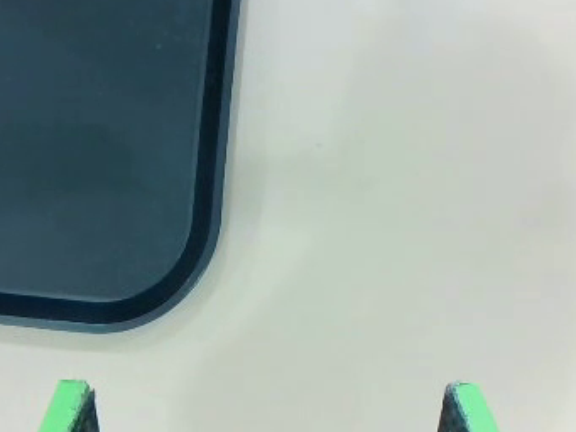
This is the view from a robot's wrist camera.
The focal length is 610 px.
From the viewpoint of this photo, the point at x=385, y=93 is 32.4 cm away.
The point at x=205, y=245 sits 29.4 cm from the camera.
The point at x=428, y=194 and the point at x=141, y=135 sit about 15.4 cm from each other.
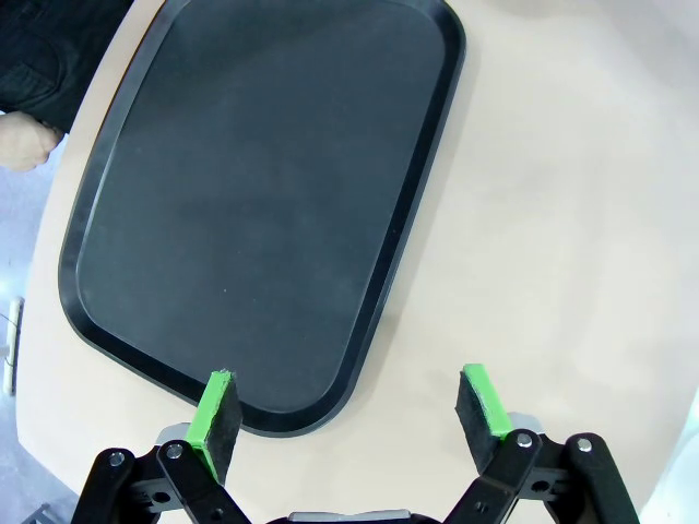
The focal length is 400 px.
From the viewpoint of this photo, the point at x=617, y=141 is 23.3 cm away.
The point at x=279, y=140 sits 26.4 cm from the camera.
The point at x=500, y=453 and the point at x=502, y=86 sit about 25.0 cm from each other.
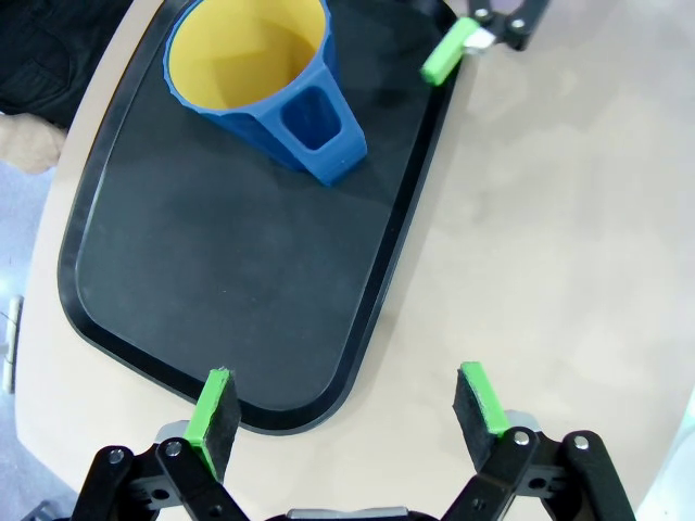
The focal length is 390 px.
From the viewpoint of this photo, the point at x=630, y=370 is 22.8 cm away.
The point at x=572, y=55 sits 23.9 cm from the camera.
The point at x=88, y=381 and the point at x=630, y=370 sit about 44.0 cm from each other.
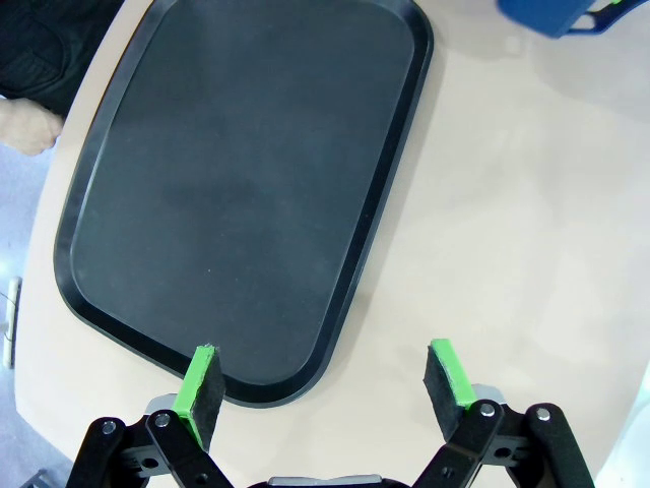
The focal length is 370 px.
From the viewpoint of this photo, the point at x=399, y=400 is 24.7 cm away.
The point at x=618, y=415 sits 22.0 cm from the camera.
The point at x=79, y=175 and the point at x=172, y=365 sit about 19.1 cm from each other.
